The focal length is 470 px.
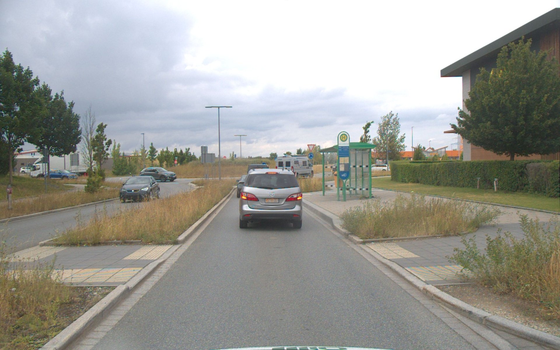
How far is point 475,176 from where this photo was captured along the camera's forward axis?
25.0m

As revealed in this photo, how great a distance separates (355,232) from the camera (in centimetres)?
1104

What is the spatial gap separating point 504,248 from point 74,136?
41589 mm

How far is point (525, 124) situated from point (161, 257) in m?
19.2

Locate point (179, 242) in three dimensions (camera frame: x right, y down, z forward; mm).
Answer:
(-2222, 1423, 9964)

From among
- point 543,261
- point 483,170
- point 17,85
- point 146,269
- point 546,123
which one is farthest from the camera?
point 17,85

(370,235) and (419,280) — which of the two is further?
(370,235)

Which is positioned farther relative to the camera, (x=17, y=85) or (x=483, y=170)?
(x=17, y=85)

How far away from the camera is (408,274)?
22.5ft

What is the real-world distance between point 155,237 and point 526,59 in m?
18.3

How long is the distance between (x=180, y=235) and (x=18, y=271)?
5342mm

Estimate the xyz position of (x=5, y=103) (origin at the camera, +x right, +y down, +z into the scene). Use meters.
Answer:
(-19.17, -4.49, 32.34)

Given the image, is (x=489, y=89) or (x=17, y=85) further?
(x=17, y=85)

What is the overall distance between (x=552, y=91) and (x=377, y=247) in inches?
617

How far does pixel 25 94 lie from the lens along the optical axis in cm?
3414

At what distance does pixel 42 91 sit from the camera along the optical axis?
40.9 meters

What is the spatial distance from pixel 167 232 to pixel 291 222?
3.64 meters

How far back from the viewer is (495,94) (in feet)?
72.0

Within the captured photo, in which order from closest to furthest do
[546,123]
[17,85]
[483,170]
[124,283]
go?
1. [124,283]
2. [546,123]
3. [483,170]
4. [17,85]

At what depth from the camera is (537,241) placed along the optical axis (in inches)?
233

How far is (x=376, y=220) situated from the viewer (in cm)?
1071

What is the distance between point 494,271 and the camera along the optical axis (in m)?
5.98

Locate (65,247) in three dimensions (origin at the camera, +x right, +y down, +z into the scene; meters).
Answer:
(-4.54, 1.49, 9.74)
